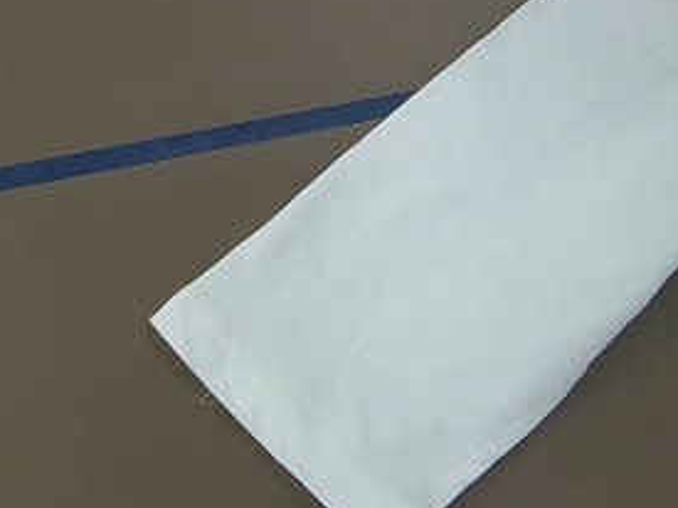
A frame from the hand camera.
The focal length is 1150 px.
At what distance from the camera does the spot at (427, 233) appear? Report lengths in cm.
49.3 centimeters

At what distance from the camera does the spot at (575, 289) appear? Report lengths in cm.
49.8 centimeters

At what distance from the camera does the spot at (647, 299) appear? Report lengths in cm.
50.0 centimeters

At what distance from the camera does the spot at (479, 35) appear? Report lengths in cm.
52.2 centimeters

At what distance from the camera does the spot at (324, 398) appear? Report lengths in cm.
47.0 centimeters

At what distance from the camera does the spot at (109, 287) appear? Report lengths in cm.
46.3 centimeters

